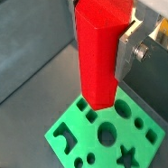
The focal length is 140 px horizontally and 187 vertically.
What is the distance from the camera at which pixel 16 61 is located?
0.49 m

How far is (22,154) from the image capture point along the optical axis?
1.350 feet

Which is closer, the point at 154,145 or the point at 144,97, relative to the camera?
the point at 154,145

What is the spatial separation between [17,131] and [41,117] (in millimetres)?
76

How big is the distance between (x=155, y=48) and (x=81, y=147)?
0.27 meters

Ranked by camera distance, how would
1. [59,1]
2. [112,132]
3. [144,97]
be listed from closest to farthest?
[112,132]
[144,97]
[59,1]

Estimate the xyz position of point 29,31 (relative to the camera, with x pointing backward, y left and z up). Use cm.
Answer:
(-49.0, 18.6, 13.6)

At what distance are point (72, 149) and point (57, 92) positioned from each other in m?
0.18

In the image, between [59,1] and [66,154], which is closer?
[66,154]

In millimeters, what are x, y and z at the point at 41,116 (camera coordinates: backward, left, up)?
(-462, 137, -77)

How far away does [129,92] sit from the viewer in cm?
47.5

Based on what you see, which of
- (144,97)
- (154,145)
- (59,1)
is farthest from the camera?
(59,1)

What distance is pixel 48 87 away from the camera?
0.51m

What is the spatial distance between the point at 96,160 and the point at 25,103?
0.920 ft

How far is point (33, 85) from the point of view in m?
0.52

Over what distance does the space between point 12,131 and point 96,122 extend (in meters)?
0.26

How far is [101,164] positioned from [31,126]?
9.40 inches

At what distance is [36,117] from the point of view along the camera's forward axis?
462 mm

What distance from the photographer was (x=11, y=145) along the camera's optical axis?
42.4 centimetres

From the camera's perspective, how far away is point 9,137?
1.427 ft

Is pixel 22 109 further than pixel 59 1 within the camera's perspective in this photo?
No

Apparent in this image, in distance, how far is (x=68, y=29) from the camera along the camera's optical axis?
1.945 ft

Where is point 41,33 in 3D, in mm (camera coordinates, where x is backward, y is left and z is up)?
(-521, 156, 137)
